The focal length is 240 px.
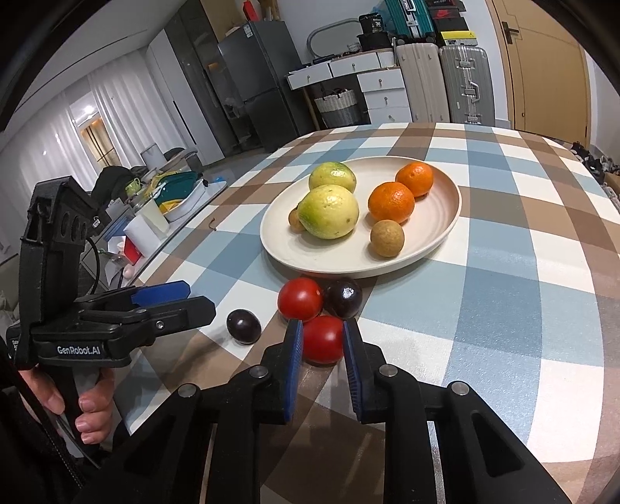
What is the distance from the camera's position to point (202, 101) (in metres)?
2.721

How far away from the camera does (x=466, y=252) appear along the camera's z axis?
18.4 centimetres

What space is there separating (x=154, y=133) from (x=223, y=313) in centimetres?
415.6

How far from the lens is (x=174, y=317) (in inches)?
4.98

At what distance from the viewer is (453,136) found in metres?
0.378

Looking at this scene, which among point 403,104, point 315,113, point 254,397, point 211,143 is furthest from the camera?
point 211,143

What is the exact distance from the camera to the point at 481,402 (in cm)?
5.6

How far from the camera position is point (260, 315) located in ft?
0.677

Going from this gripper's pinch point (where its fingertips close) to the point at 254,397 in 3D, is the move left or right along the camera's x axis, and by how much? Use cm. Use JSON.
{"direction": "left", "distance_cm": 2.3}

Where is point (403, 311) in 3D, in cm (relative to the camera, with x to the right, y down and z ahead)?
(6.1, 3.2, 16.7)

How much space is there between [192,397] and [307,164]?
0.451 metres

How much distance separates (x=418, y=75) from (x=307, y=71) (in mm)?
1110

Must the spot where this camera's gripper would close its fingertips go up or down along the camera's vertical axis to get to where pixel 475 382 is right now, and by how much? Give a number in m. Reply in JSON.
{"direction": "down", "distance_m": 0.035}

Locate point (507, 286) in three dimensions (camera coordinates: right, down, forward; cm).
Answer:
(14.8, 1.5, 14.7)

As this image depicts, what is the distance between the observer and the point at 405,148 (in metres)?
0.379

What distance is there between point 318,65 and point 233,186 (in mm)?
2170

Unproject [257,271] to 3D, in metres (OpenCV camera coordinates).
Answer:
(-0.068, 0.004, 0.250)

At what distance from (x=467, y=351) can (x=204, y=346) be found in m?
0.219

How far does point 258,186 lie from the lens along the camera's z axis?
17.13 inches

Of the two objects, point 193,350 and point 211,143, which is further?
point 211,143

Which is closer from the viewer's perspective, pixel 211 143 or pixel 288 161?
pixel 288 161

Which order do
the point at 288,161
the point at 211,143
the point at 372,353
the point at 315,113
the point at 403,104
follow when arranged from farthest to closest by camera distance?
the point at 211,143 > the point at 315,113 > the point at 403,104 > the point at 288,161 > the point at 372,353

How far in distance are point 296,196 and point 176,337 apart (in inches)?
9.01

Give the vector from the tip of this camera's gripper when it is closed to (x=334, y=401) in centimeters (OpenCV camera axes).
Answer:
(0.7, 4.9, 0.6)

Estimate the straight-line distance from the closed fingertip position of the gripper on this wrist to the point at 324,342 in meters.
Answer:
0.016

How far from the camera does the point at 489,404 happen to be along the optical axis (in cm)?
9.9

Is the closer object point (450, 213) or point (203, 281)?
point (450, 213)
